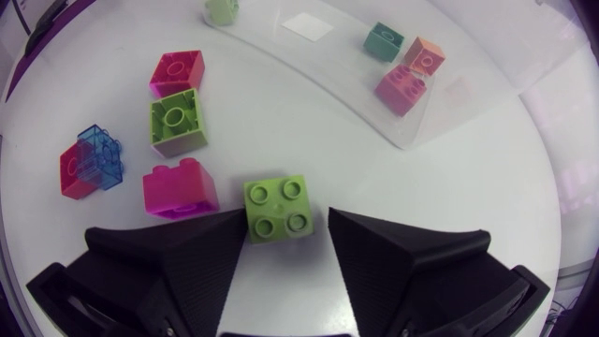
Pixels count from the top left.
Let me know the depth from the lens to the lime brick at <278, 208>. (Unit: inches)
4.0
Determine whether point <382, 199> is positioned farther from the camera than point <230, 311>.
Yes.
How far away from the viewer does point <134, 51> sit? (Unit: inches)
6.0
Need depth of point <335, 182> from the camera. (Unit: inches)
5.1
